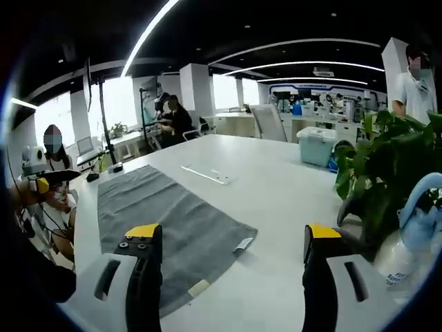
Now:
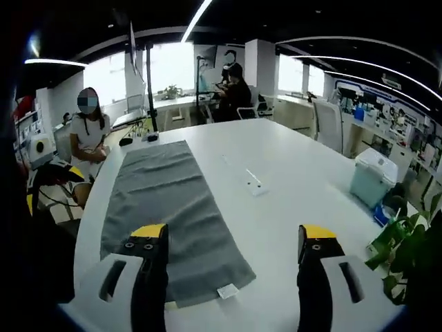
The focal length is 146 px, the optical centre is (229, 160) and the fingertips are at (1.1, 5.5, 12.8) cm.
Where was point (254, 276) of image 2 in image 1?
[256, 230]
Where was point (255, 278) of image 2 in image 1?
[258, 231]
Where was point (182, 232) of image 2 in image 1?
[178, 223]
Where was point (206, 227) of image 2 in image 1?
[198, 213]
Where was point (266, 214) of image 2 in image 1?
[242, 192]
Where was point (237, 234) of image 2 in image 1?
[226, 210]
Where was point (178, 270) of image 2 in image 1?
[185, 254]
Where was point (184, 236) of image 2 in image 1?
[183, 224]
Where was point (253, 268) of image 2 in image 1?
[251, 225]
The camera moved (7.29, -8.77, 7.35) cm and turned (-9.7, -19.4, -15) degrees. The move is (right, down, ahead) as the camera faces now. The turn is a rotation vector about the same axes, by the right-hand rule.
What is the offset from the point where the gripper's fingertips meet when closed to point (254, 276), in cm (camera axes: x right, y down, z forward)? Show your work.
Same point in image 1: (256, 230)
Lens distortion: too large to triangulate
Depth by eye ≈ 20.7 cm
Right of the camera ≈ 4.7 cm
Down from the camera ≈ 21.7 cm
From the fingertips = (right, down, depth) - fingertips = (4.7, 21.7, 20.7) - (1.1, 5.5, 12.8) = (3.6, 16.2, 7.9) cm
Between the fingers? no
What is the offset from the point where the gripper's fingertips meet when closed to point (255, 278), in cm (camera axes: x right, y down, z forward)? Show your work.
Same point in image 1: (258, 231)
Lens distortion: too large to triangulate
Depth by eye ≈ 20.3 cm
Right of the camera ≈ 4.9 cm
Down from the camera ≈ 22.0 cm
From the fingertips = (right, down, depth) - fingertips = (4.9, 22.0, 20.3) - (1.1, 5.5, 12.8) = (3.8, 16.5, 7.5) cm
Between the fingers? no
